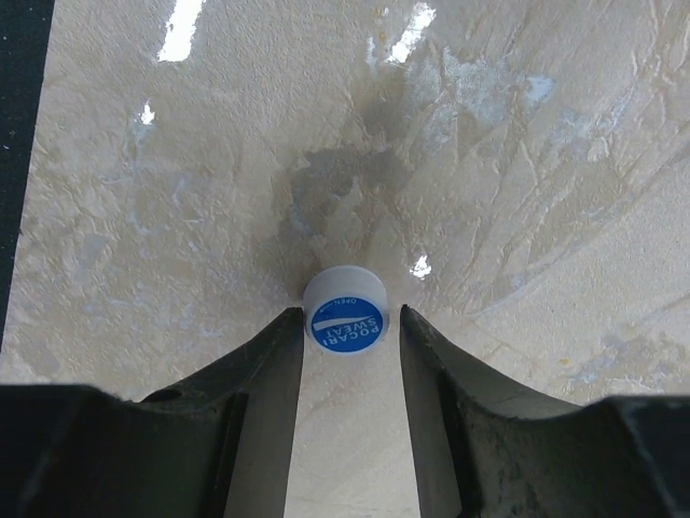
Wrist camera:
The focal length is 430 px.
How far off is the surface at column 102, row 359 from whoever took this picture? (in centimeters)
16.5 cm
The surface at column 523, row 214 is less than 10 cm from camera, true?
No
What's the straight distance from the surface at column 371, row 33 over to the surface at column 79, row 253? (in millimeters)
115 mm
